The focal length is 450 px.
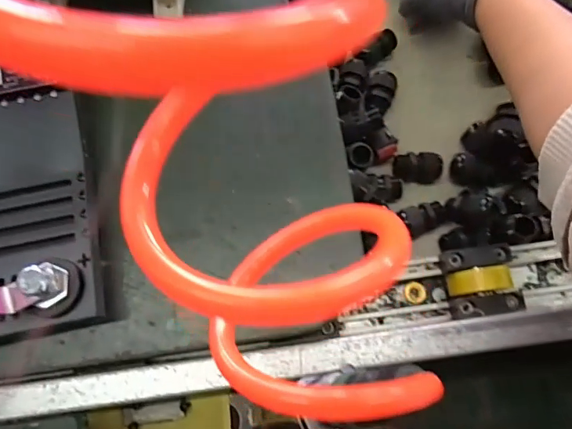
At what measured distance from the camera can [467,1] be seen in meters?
0.369

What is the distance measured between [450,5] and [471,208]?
175mm

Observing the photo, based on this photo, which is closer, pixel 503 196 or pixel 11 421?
pixel 11 421

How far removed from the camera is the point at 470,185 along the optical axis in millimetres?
404

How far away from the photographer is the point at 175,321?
309 mm

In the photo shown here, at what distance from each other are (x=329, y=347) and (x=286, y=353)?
30 mm

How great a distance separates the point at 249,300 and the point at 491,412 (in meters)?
1.104

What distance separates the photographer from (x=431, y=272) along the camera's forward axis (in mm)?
370

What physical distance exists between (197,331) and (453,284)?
199 millimetres

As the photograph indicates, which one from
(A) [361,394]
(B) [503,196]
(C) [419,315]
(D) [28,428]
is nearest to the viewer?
(A) [361,394]

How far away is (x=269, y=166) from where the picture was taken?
0.344m

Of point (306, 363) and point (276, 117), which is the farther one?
point (276, 117)

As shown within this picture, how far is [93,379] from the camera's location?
0.302 meters

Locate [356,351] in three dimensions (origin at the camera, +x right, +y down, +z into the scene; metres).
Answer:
(0.048, 0.093, 0.307)

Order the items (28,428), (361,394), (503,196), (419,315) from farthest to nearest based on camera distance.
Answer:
1. (503,196)
2. (419,315)
3. (28,428)
4. (361,394)

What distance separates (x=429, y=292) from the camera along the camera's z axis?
0.384 metres

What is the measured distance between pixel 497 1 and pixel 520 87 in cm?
7.5

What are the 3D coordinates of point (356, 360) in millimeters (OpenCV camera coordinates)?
(48, 99, 306)

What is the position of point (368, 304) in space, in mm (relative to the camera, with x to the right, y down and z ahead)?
(70, 76, 380)

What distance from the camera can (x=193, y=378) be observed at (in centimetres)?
30.1

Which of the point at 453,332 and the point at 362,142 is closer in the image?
the point at 453,332

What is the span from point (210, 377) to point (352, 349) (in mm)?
98

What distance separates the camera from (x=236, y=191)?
0.337m
